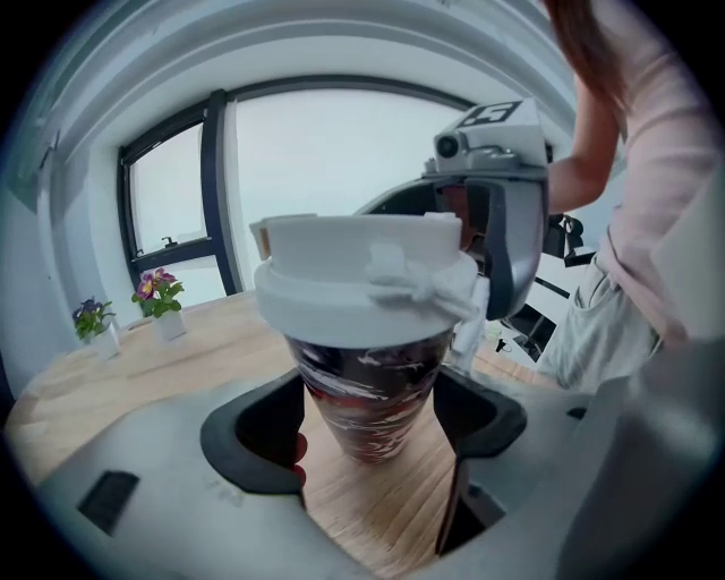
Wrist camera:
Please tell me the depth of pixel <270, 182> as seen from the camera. Around 77 centimeters
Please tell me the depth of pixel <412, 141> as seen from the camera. Around 81 centimeters
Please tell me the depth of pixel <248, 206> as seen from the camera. Around 79 centimeters
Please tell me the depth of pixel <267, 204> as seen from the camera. Around 81 centimeters
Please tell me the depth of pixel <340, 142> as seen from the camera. Around 76 centimeters
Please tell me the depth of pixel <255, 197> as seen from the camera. Around 78 centimeters
